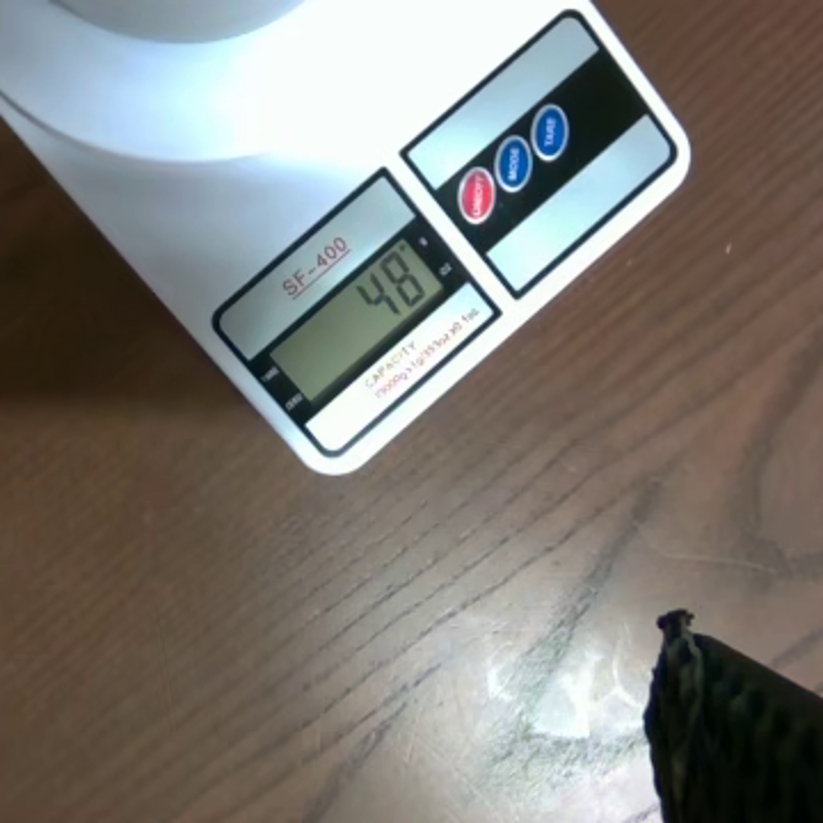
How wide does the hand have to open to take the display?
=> About 1.9 cm.
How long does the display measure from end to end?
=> About 5.1 cm.
